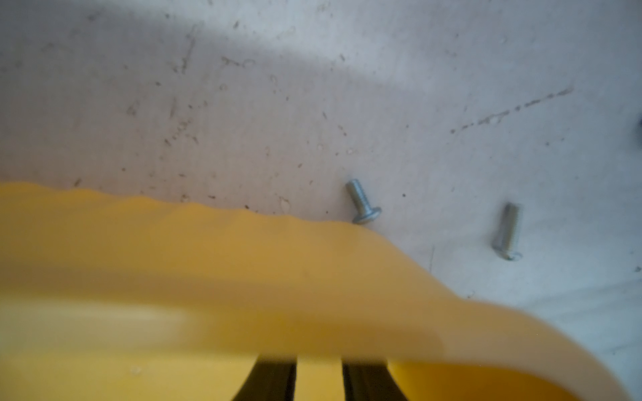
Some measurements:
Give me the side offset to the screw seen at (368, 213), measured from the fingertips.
right 2.0 centimeters

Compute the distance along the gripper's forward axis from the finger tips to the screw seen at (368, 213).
approximately 1.7 centimeters

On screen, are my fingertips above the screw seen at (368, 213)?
no

